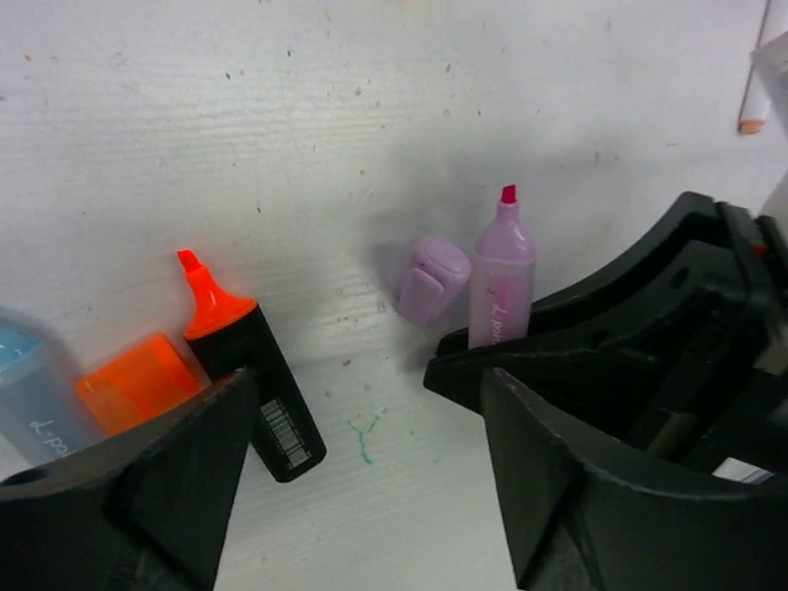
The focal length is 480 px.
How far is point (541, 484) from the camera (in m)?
0.097
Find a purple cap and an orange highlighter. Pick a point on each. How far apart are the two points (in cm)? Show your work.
Purple cap: pixel (438, 271), depth ≈ 19.1 cm
Orange highlighter: pixel (228, 335), depth ≈ 16.6 cm
Offset across the image ≈ 7.9 cm
Depth offset = 19.1 - 16.6 = 2.5 cm
Total distance = sqrt(offset across the image^2 + depth offset^2) = sqrt(7.9^2 + 2.5^2) = 8.3 cm
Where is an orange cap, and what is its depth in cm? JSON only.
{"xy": [149, 381], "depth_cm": 16.0}
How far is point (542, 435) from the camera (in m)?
0.096
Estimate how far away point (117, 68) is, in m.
0.151
